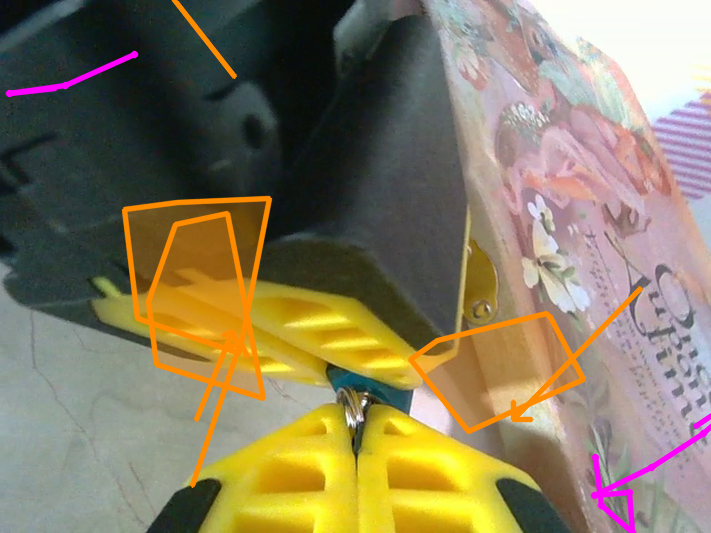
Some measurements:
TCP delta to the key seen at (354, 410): 1 millimeter to the left, 9 millimeters up, 3 millimeters back
